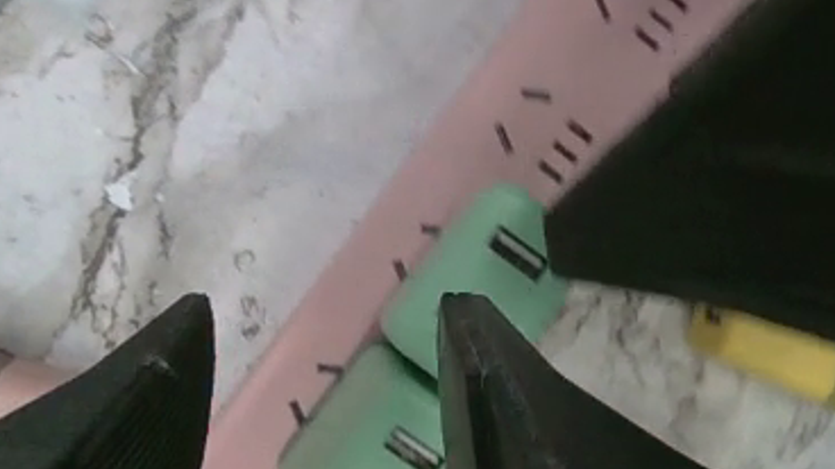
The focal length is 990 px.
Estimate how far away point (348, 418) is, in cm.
19.8
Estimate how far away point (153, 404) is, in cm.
10.1
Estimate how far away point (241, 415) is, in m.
0.237
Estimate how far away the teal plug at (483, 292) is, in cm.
19.5
